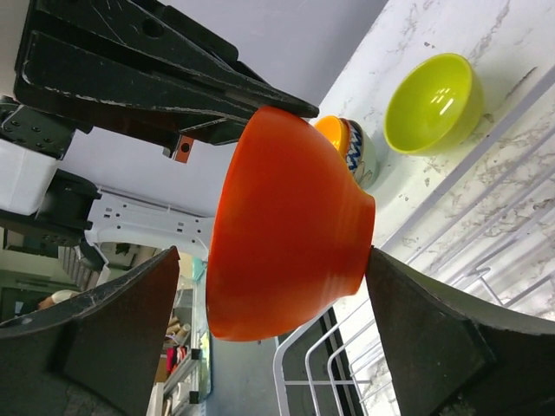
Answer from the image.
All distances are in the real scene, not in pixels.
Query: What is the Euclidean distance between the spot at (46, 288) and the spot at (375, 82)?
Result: Estimated: 527.7 cm.
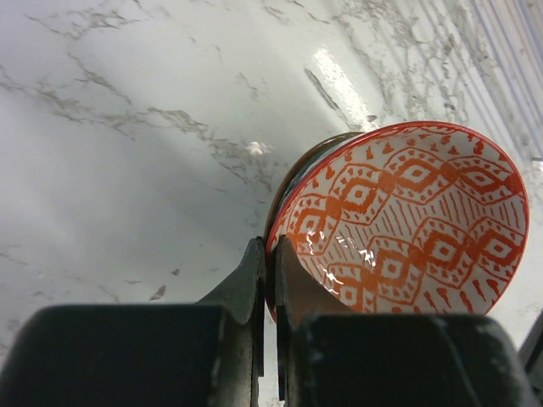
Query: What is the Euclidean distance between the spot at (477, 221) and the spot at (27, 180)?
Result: Estimated: 23.0 cm.
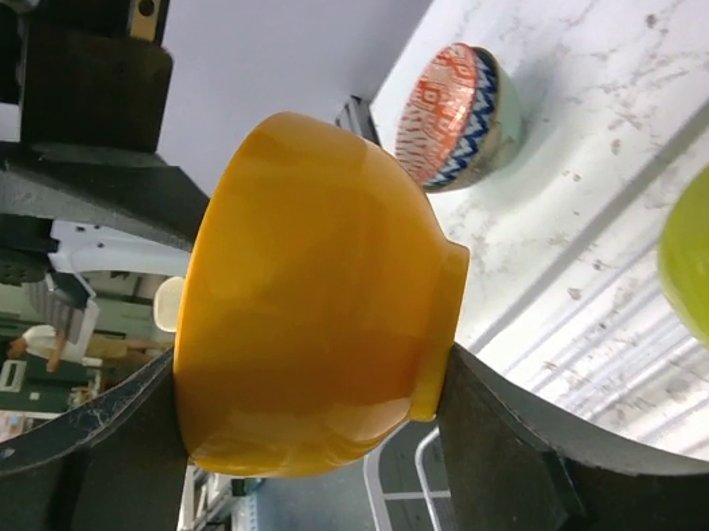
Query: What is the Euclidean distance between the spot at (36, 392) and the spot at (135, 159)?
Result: Estimated: 494.7 cm.
